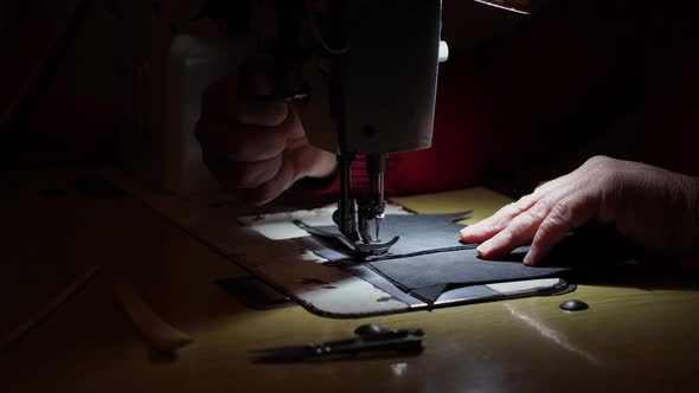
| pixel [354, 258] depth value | 96 cm. |
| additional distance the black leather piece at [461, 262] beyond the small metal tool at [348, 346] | 14 cm. |
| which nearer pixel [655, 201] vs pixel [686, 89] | Pixel [655, 201]. |
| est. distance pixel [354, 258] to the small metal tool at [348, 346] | 16 cm. |
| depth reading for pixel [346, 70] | 89 cm. |
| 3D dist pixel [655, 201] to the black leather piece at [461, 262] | 14 cm. |
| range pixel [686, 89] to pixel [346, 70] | 36 cm. |
